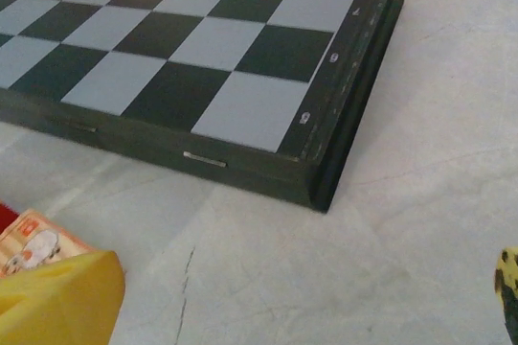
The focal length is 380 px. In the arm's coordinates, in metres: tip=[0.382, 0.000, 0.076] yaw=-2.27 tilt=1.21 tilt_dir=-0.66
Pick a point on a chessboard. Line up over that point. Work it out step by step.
Chessboard: pixel (182, 39)
Where the gripper would land: (327, 338)
Offset right in the image ≈ -0.070 m
Offset up in the image ≈ 0.140 m
Image right, in the arm's axes = (cos(yaw), sin(yaw)) = (cos(-2.27), sin(-2.27)) = (-0.644, -0.765)
Image up, in the arm's axes = (-sin(yaw), cos(yaw)) = (0.765, -0.644)
Move = offset right × image right + offset up × image up = -0.070 × (-0.644, -0.765) + 0.140 × (0.765, -0.644) = (0.152, -0.037) m
New position = tip + move = (0.382, 0.000) + (0.152, -0.037) = (0.534, -0.037) m
Distance to move = √(0.152² + (-0.037)²) = 0.156 m
Already lined up (within 0.02 m)? 0.156 ≥ 0.02, so no
